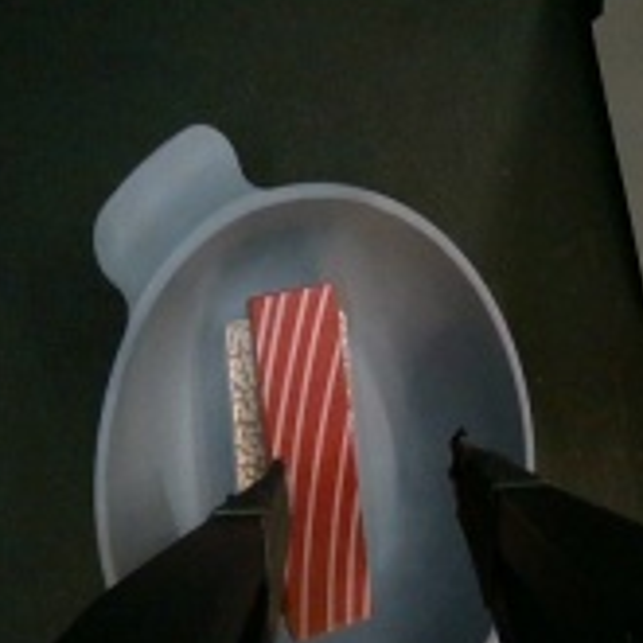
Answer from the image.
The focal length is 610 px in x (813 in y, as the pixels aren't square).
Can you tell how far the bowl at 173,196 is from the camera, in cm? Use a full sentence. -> The camera depth at the bowl at 173,196 is 16.0 cm.
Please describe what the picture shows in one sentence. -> The open jaws of a dark gripper are positioned over a grey-blue bowl with a tab-like handle, which contains a red item with pale stripes resting on a pale, textured piece, on a dark surface.
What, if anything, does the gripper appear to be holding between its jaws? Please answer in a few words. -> Nothing; the jaws are open.
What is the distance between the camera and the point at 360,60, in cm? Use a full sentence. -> The estimated depth of the point at 360,60 from the camera is 22.3 cm.
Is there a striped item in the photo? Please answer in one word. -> Yes
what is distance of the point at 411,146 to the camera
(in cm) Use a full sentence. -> The camera depth at the point at 411,146 is 22.5 cm.
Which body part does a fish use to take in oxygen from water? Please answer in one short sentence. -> A fish uses its gills to take in oxygen from water.
